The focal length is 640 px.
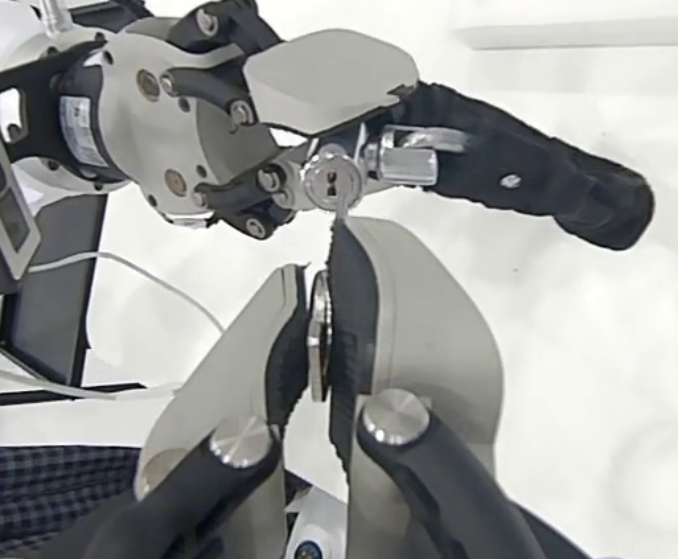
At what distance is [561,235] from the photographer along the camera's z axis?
0.453 m

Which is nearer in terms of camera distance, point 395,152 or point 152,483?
point 152,483

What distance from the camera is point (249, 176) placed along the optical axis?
231 mm

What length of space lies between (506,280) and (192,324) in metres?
0.374

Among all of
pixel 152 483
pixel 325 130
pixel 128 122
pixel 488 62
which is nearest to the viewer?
pixel 152 483

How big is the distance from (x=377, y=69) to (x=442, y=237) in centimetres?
32.6

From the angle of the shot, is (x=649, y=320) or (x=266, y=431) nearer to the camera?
(x=266, y=431)

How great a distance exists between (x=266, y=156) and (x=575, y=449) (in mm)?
319

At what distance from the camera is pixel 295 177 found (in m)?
0.224

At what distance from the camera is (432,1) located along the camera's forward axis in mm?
530

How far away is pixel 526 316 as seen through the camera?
467 mm

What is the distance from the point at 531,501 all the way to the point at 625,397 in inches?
4.07

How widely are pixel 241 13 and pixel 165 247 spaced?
0.568m

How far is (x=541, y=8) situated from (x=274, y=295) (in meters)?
0.398

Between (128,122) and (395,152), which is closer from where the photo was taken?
(395,152)

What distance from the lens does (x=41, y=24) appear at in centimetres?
27.8

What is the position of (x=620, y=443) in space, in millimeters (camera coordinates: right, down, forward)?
(185, 110, 421)

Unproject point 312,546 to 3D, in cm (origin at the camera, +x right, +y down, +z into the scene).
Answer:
(-4.2, 36.0, 85.4)

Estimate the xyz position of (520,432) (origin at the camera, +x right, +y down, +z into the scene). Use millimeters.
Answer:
(129, 113, 465)

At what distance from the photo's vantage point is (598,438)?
0.431 meters

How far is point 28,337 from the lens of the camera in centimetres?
128.1

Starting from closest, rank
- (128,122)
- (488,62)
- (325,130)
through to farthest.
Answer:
(325,130) → (128,122) → (488,62)

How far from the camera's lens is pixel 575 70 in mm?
451
